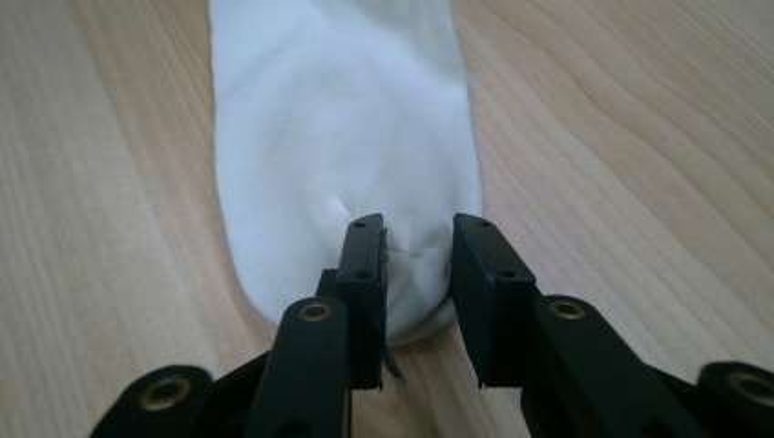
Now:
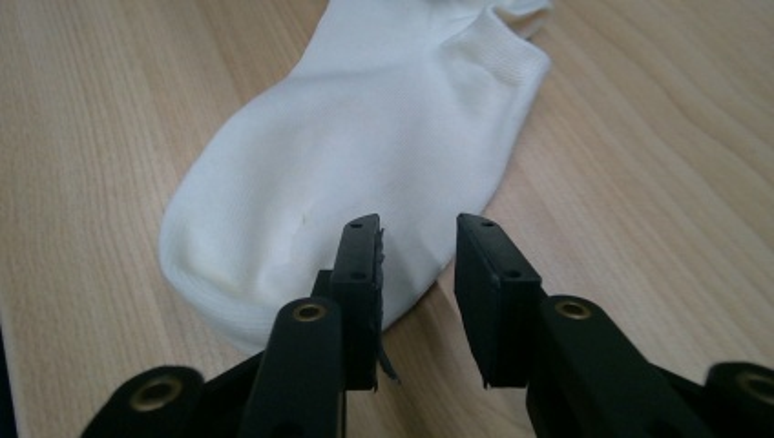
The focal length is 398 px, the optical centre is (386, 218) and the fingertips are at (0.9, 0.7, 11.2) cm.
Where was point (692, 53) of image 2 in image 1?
[603, 37]
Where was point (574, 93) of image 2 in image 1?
[478, 88]
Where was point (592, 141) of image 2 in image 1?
[496, 138]
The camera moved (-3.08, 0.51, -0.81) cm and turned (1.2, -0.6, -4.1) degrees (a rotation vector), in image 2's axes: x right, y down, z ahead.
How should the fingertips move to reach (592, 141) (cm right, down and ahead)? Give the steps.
In image 1: (496, 138)
Lens distortion: small
Corrected for the turn = (496, 138) rotated by (-1.2, 0.6, 4.1) degrees = (505, 155)
Parallax in x = 505 - 592 = -87 px
Pixels from centre = 505 - 386 = 119 px
Depth = (focal length · move right - pixels from centre · move ahead) / parallax = (398 · (-3.08) - 119 · (-0.81)) / (-87) = (-1225.84 - (-96.39)) / (-87) = -1129.45 / (-87) = 13.0 cm
Right of the camera = (x - centre x) · depth / focal length = (592 - 386) · 13.0 / 398 = 6.7 cm
Down from the camera = (y - centre y) · depth / focal length = (141 - 218) · 13.0 / 398 = -2.5 cm
Offset = (right, down, depth) - fingertips = (6.7, -2.5, 13.0) - (0.9, 0.7, 11.2) = (5.8, -3.2, 1.8) cm
Between the fingers? no
